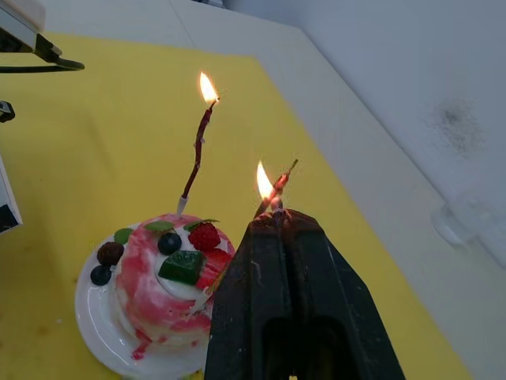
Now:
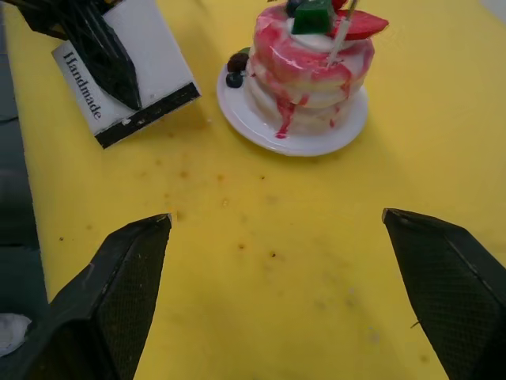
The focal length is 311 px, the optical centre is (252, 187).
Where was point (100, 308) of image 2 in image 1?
on the gripper
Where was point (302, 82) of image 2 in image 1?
[161, 327]
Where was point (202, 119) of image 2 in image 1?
[50, 319]
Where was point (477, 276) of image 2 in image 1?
on the gripper
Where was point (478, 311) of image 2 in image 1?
on the gripper
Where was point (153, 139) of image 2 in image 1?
out of view
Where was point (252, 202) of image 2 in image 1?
out of view
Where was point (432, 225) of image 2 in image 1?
on the gripper
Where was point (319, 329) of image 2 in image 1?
out of view
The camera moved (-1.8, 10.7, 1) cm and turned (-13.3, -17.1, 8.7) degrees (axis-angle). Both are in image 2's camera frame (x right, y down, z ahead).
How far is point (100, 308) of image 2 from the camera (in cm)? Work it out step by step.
Match in image 1: it moves with the camera, so can't triangulate
Depth ≈ 5.7 cm
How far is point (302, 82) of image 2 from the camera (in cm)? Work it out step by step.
Match in image 1: (161, 327)
Lens distortion: small
With the camera's turn undone = (161, 327) rotated by (13.3, 17.1, -8.7) degrees = (274, 248)
Parallax in y = 248 - 82 = 166 px
Pixels from centre = 248 - 187 = 61 px
Depth = (focal length · move down - pixels from centre · move ahead) / parallax = (311 · 10.7 - 61 · 1) / 166 = (3327.7 - 61) / 166 = 3266.7 / 166 = 19.7 cm
